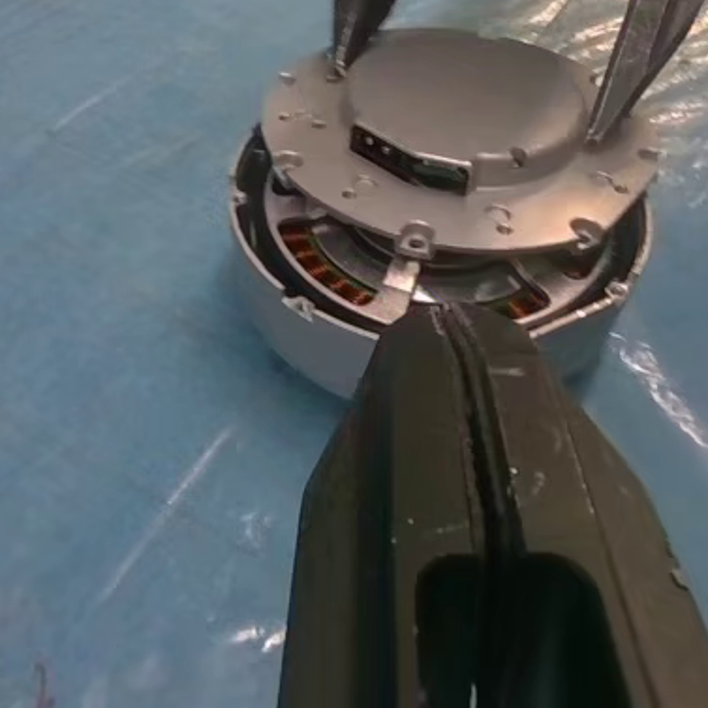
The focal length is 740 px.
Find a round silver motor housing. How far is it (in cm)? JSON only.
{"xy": [434, 173], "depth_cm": 14.6}
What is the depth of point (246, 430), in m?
0.166
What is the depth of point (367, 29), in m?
0.176
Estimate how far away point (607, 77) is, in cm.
16.2
